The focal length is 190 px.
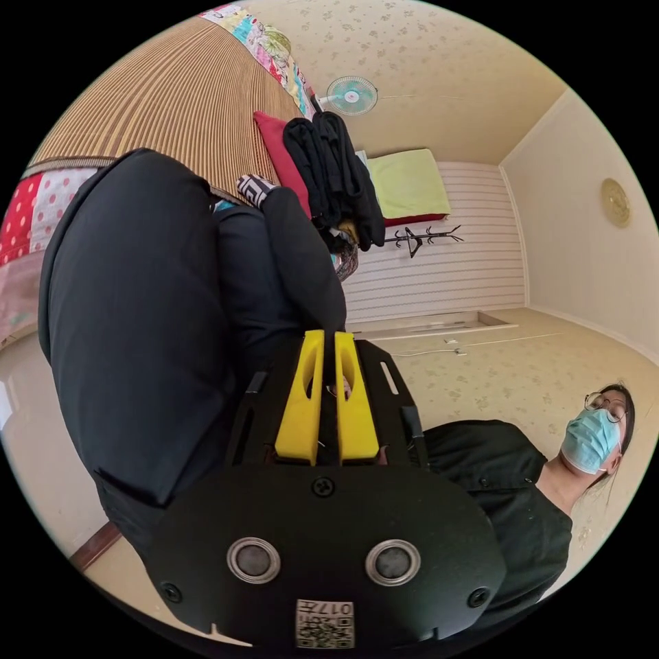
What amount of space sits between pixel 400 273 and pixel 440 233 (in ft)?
2.865

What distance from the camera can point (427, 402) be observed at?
3.102 ft

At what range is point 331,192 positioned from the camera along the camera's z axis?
1.716ft

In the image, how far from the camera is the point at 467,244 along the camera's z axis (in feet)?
7.627

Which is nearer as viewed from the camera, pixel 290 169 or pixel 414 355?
pixel 290 169

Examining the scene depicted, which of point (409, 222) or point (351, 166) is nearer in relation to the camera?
point (351, 166)

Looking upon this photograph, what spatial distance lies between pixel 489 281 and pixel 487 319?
27.06 inches

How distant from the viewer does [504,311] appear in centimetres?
225.5

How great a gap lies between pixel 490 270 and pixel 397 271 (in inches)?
60.90

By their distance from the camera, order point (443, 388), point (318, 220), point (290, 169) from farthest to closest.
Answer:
point (443, 388), point (318, 220), point (290, 169)

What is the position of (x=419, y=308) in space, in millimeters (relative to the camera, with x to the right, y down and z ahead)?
(1362, -428, 2849)

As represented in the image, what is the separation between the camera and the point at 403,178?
2.026 m

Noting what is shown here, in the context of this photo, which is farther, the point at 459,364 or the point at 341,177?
the point at 459,364

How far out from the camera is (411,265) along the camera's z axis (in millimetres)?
2649

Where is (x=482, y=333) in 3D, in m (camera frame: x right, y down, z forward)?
(1.560, -0.022, 1.677)

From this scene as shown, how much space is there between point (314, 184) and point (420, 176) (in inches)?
100.07

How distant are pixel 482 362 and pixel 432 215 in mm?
2151

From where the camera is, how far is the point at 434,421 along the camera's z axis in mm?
799

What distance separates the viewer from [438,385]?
3.506ft

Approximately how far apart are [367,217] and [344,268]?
1.858ft

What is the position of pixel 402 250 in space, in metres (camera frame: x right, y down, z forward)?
(1.032, -1.264, 2.602)

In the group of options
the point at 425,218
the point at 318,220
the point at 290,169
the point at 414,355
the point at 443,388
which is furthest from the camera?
the point at 425,218

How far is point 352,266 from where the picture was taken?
1.363 metres
